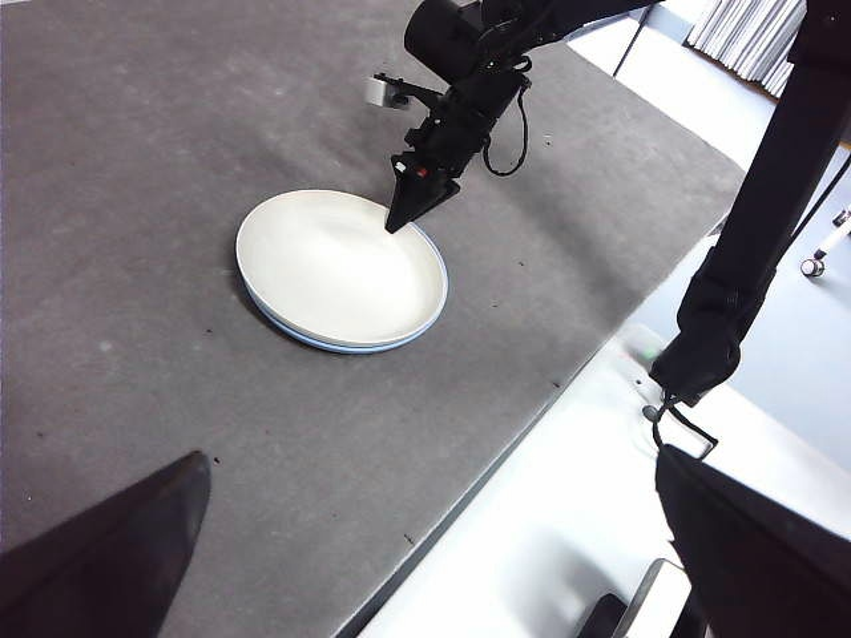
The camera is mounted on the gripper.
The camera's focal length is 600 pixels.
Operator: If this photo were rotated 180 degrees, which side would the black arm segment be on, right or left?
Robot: left
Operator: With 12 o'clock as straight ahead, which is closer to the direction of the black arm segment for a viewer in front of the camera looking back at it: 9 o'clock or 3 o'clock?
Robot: 9 o'clock
